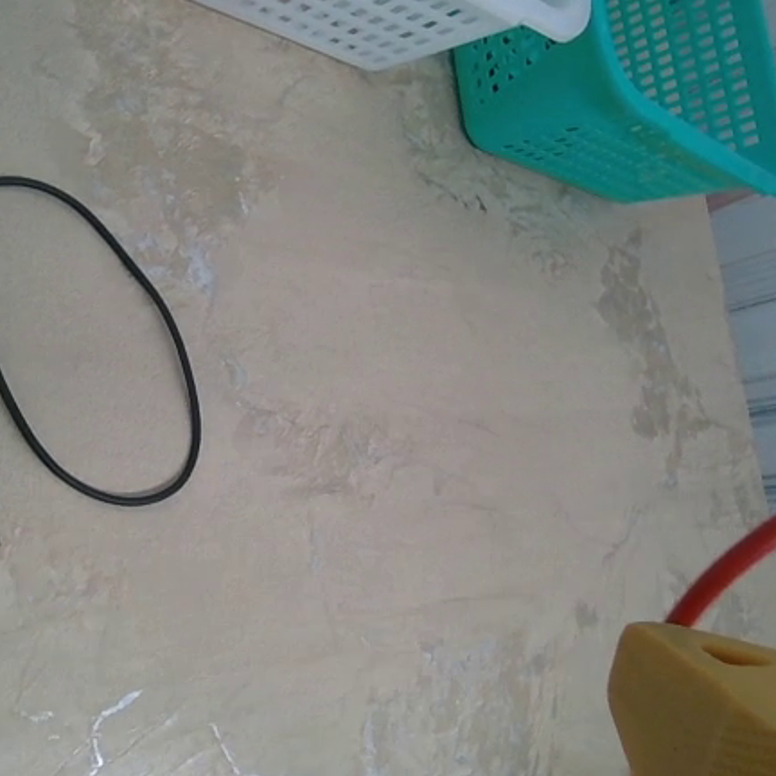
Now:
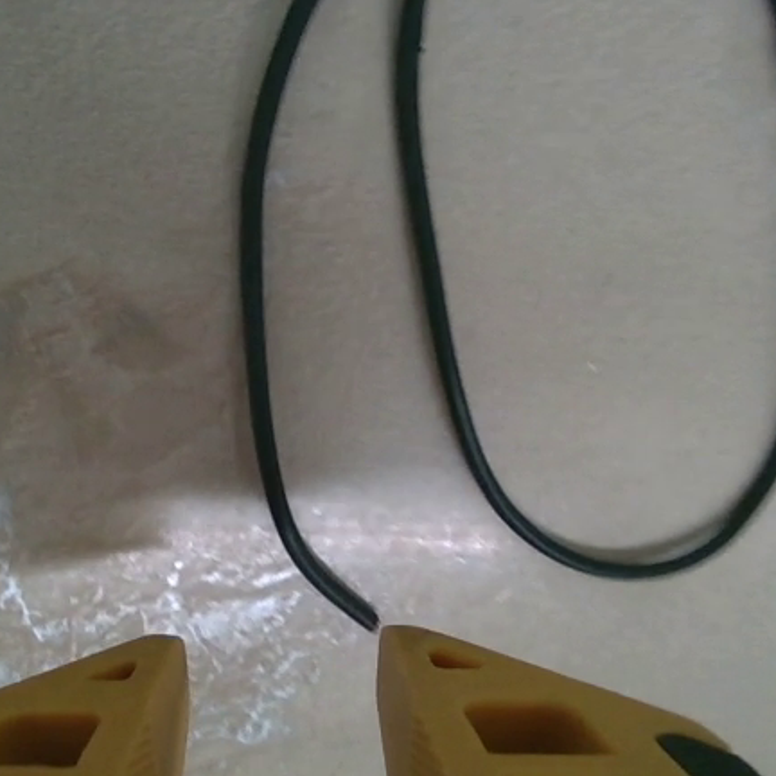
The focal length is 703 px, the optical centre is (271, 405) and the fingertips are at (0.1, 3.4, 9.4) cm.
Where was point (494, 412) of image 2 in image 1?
[40, 423]
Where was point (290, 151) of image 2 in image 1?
out of view
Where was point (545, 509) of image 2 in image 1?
[83, 473]
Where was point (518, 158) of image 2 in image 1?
[20, 306]
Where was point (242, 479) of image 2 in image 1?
out of view
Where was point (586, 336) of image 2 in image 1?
[76, 383]
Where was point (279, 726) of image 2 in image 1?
out of view
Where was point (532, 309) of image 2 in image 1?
[45, 370]
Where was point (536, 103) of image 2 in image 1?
[22, 285]
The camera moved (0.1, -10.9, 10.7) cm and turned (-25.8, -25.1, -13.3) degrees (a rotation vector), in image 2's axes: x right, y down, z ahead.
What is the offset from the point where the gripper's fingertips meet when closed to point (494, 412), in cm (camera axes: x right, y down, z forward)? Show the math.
Match in image 1: (40, 423)
Lens distortion: small
With the camera's turn undone = (40, 423) rotated by (25.8, 25.1, 13.3) degrees = (394, 70)
Disparity in y = 70 - 412 = -342 px
Pixels from centre = 70 - 405 = -335 px
Depth = (focal length * move down - pixels from centre * move ahead) / disparity = (703 * (-10.9) - (-335) * 10.7) / (-342) = (-7662.7 - (-3584.5)) / (-342) = -4078.2 / (-342) = 11.9 cm
Right of the camera = (x - centre x) * depth / focal length = (494 - 271) * 11.9 / 703 = 3.8 cm
Down from the camera = (y - centre y) * depth / focal length = (412 - 405) * 11.9 / 703 = 0.1 cm
From the fingertips = (right, down, depth) - fingertips = (3.8, 0.1, 11.9) - (0.1, 3.4, 9.4) = (3.7, -3.3, 2.5) cm
Would closing now pinch that exact spot? no
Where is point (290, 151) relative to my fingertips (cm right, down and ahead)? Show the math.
Match in image 1: out of view, so can't triangulate
Estimated depth: about 9.8 cm
Right of the camera = (x - centre x) * depth / focal length = (290 - 271) * 9.8 / 703 = 0.3 cm
Down from the camera = (y - centre y) * depth / focal length = (151 - 405) * 9.8 / 703 = -3.5 cm
From the fingertips = (right, down, depth) - fingertips = (0.3, -3.5, 9.8) - (0.1, 3.4, 9.4) = (0.2, -6.9, 0.4) cm
Would closing now pinch that exact spot? no
